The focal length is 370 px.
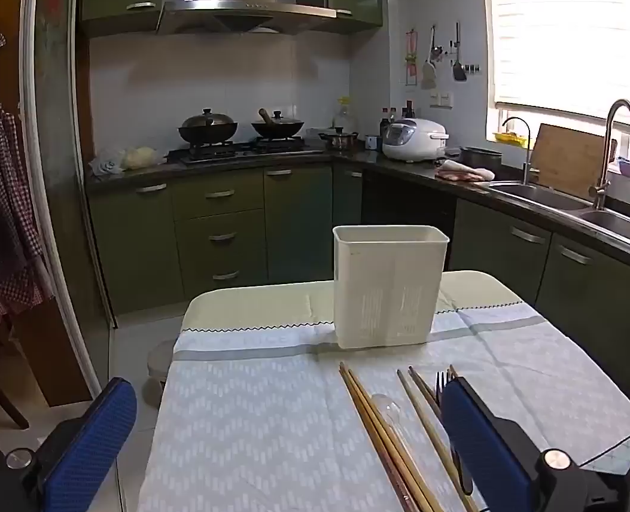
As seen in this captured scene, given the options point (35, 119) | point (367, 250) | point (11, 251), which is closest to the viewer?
point (367, 250)

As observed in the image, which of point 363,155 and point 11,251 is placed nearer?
point 11,251

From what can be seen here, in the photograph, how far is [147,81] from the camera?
6.147 feet

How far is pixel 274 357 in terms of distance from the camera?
0.483 m

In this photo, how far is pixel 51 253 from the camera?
0.846 m

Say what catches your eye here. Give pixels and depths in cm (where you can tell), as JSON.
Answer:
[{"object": "white slotted utensil holder", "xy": [387, 286], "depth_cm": 46.5}, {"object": "clear plastic spoon", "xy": [385, 407]}, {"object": "table", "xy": [267, 486], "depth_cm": 29.3}, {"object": "sink counter", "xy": [614, 223]}]

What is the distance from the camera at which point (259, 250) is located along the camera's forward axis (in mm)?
1998

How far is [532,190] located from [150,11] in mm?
1959

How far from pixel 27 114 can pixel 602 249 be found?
1551mm

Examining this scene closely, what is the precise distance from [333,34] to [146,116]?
141.5 cm

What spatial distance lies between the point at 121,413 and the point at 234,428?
307 millimetres

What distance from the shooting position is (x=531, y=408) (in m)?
0.372

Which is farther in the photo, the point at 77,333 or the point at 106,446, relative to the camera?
the point at 77,333

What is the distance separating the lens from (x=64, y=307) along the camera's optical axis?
0.907m

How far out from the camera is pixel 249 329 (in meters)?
0.544

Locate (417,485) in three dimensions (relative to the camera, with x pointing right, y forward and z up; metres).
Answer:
(0.102, 0.291, -0.215)

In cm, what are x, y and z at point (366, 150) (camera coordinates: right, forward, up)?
(31.5, 215.0, 63.8)

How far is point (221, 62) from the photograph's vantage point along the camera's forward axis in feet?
6.689
